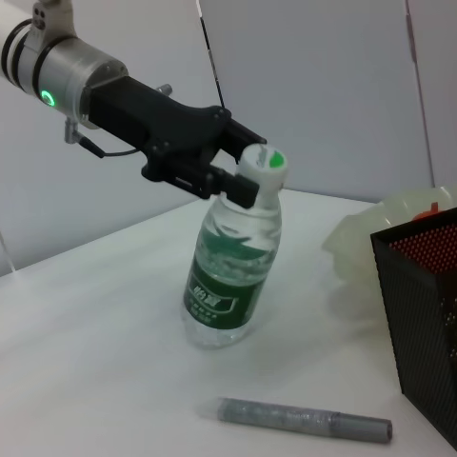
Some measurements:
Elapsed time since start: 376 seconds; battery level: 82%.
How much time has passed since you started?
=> 376 seconds have passed since the start.
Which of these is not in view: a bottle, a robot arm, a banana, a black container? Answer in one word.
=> Banana
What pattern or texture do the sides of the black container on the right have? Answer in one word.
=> Mesh
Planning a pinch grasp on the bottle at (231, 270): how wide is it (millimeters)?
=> Best guess: 61 mm.
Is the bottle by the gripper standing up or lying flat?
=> Standing up, slightly tilted
